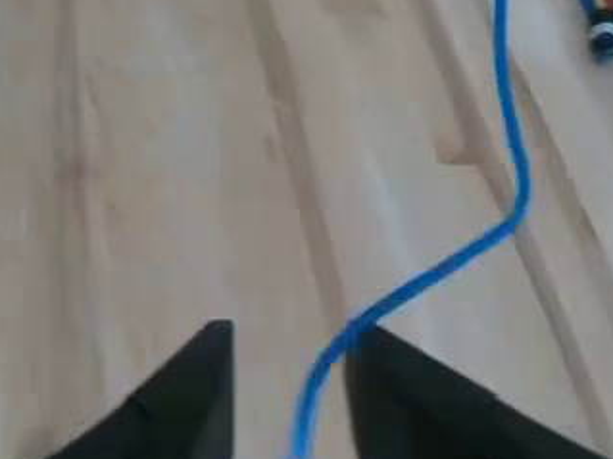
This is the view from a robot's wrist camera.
If you measured straight from point column 419, row 223 to point column 329, row 346 with a ruler, what would you get, in metres? Number only. 0.086
How far apart are point column 210, row 244 and point column 306, row 39 in real space, point to point, in metres? Number only. 0.142
Any idea how far point column 504, row 327 is from point column 212, row 296, in metres? Number only. 0.142
Checking: how far is point column 212, row 296 from my camera right now, in metres? Number only. 0.251
Quick one: depth of point column 419, row 223, in metres? Number only. 0.312
Assess if point column 504, row 327 is at a larger distance from the camera than point column 210, row 244. Yes.
Point column 181, row 135 and point column 306, row 39: which one is nearer to the camera? point column 181, row 135
